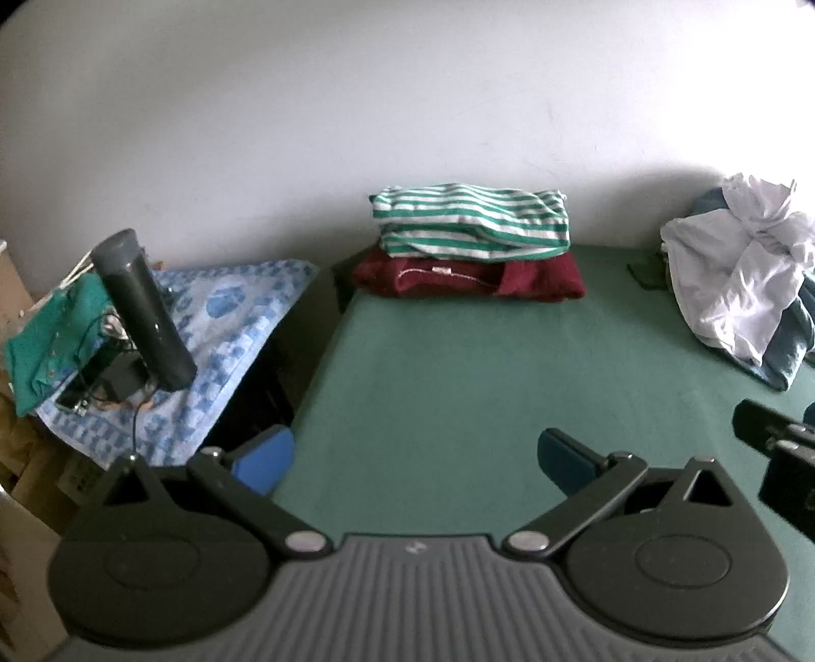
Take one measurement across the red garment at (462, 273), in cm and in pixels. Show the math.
Real size: about 29.0 cm
Edges: (353, 270), (581, 278)
Size in the image = sqrt((581 - 353)^2 + (278 - 270)^2) = 228 px
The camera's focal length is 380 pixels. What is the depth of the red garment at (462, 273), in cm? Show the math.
Distance from the camera = focal length * real size / size in the image = 380 * 29.0 / 228 = 48.3 cm
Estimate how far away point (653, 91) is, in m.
0.41
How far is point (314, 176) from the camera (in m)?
0.58
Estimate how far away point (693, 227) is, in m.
0.46
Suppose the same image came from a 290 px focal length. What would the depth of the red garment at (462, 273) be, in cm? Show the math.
Distance from the camera = focal length * real size / size in the image = 290 * 29.0 / 228 = 36.9 cm
